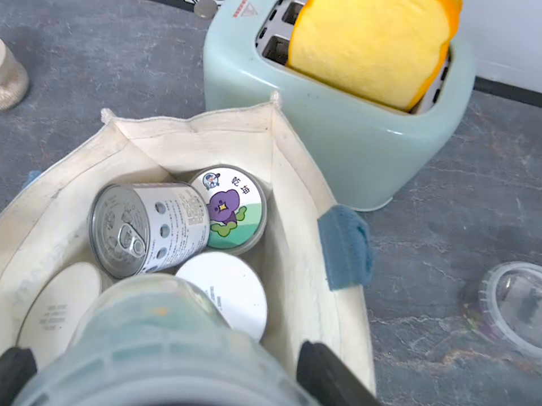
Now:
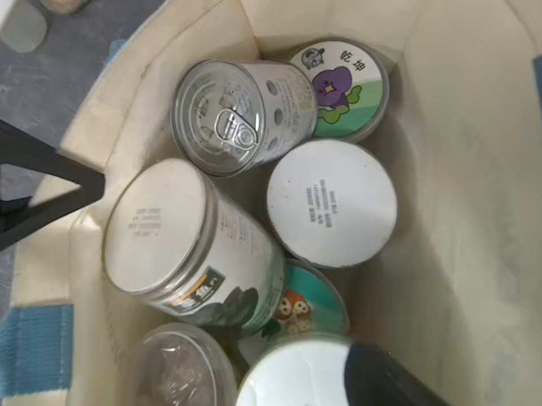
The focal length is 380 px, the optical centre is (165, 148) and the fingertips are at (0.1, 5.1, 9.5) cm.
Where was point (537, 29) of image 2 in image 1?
[316, 199]
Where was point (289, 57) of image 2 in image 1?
[191, 179]
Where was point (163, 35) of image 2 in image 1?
[72, 171]
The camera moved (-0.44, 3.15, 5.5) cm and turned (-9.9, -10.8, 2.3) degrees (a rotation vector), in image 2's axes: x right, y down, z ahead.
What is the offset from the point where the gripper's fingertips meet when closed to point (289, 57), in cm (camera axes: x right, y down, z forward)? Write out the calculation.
Same point in image 1: (191, 179)
Lens distortion: small, but non-square pixels can throw off triangulation
Depth by eye ≈ 31.1 cm
Right of the camera ≈ 10.1 cm
Down from the camera ≈ -7.0 cm
From the fingertips = (right, down, depth) - fingertips = (10.1, -7.0, 31.1) - (0.1, 5.1, 9.5) = (10.0, -12.1, 21.6) cm
Would the fingertips close on that exact spot? no
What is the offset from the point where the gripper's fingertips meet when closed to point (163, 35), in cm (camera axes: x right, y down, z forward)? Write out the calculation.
Same point in image 1: (72, 171)
Lens distortion: small, but non-square pixels can throw off triangulation
Depth by eye ≈ 22.2 cm
Right of the camera ≈ -0.1 cm
Down from the camera ≈ -6.2 cm
From the fingertips = (right, down, depth) - fingertips = (-0.1, -6.2, 22.2) - (0.1, 5.1, 9.5) = (-0.2, -11.3, 12.7) cm
Would the fingertips close on that exact spot? no
